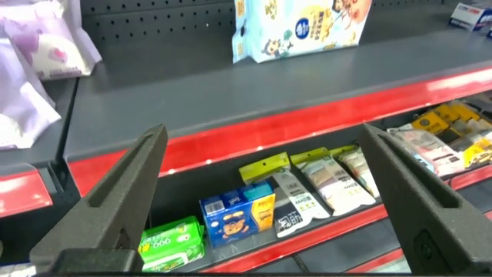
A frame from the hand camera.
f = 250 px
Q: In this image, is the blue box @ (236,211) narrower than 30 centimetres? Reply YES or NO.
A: YES
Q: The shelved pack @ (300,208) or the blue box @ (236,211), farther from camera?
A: the shelved pack
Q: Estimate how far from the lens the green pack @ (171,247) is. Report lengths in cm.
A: approximately 51.9 centimetres
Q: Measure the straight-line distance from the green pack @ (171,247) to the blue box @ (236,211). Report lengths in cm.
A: approximately 15.3 centimetres
